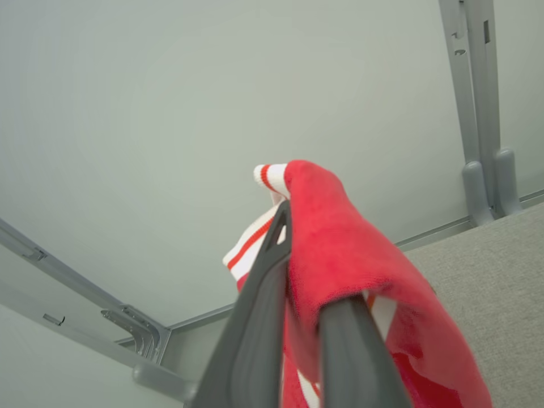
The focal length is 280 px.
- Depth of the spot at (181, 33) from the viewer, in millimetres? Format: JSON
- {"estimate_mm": 424}
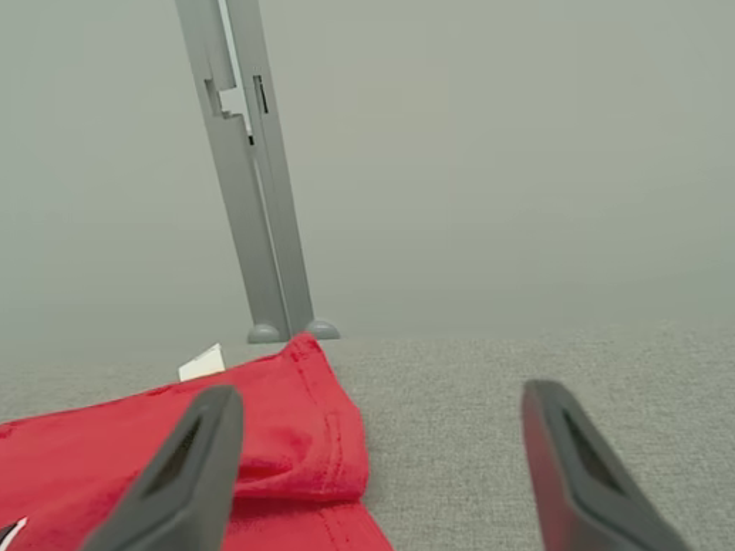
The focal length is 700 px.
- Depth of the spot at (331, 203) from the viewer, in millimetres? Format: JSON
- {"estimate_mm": 731}
